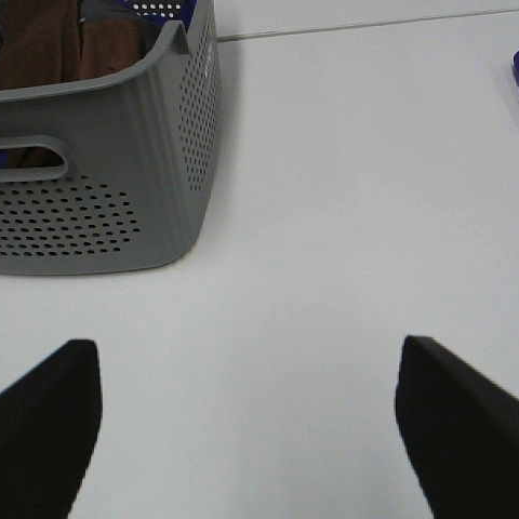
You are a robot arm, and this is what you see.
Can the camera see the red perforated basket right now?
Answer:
no
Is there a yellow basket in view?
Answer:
no
